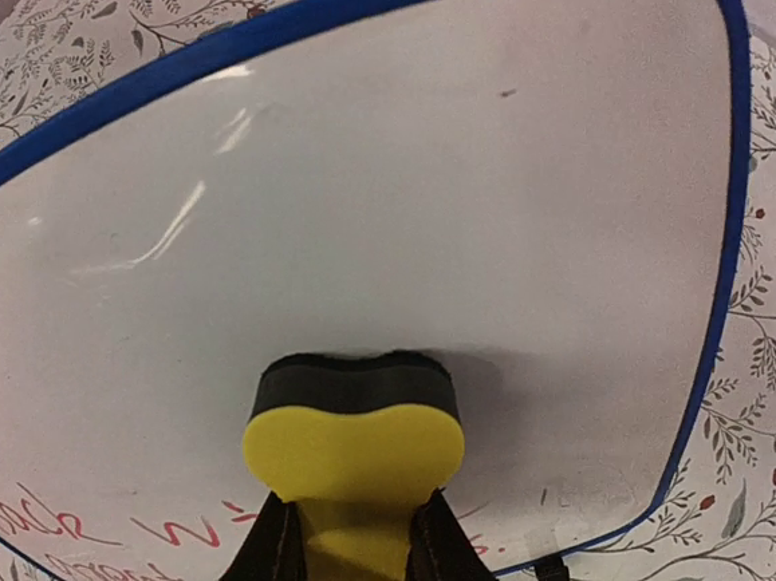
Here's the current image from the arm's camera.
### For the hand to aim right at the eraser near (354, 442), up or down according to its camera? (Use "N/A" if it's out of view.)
up

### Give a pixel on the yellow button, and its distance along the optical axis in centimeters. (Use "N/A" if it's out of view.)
N/A

